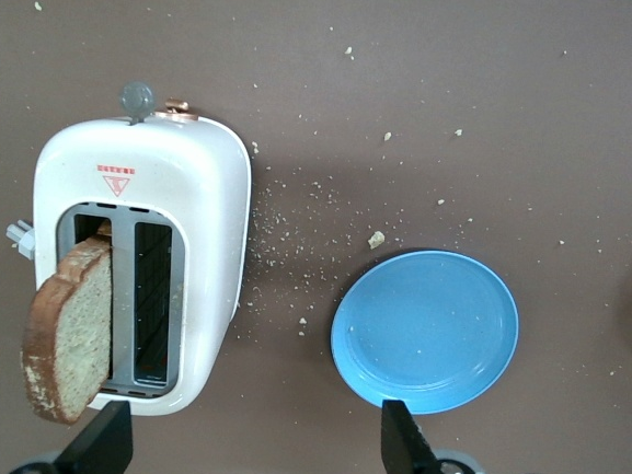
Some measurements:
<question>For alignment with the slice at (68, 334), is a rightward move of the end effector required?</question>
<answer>no</answer>
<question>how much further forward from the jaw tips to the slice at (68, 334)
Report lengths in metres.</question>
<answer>0.085 m</answer>
